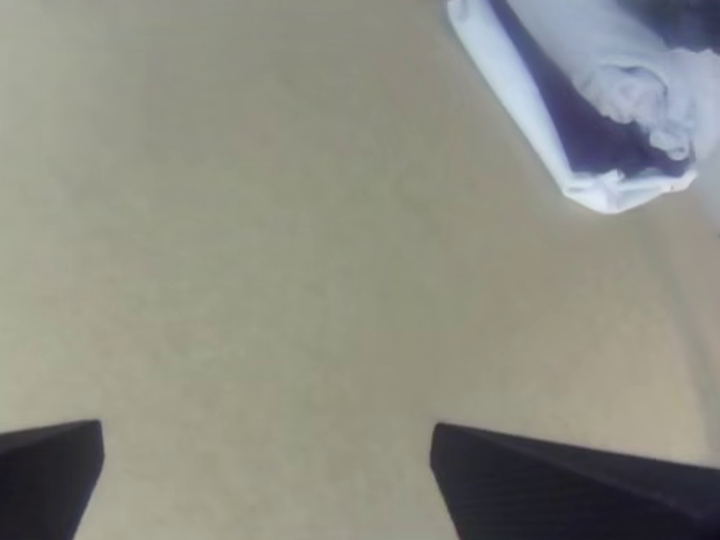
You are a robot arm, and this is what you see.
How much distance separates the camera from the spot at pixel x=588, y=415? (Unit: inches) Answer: around 13.8 inches
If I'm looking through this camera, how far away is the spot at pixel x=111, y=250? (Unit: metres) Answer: around 0.233 metres
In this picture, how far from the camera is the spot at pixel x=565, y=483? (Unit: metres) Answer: around 0.071 metres
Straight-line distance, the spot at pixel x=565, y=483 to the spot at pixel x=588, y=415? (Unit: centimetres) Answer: around 31.3 centimetres
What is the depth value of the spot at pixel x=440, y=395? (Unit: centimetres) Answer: around 29.2 centimetres
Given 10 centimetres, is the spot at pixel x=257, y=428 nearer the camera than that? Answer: no
